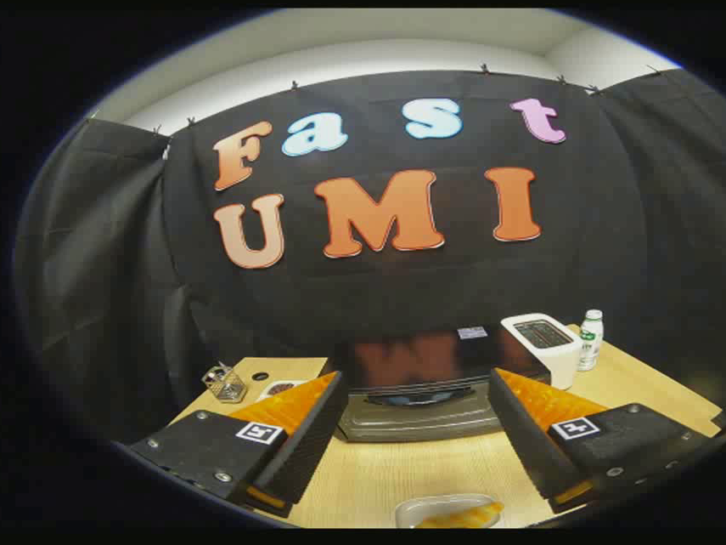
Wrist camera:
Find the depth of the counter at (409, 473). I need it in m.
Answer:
About 0.345 m.
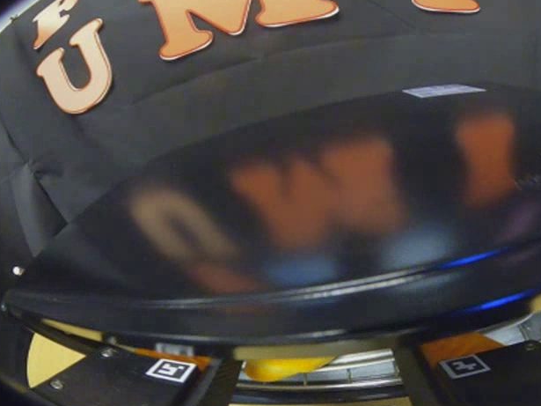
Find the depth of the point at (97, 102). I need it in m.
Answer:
About 0.630 m.
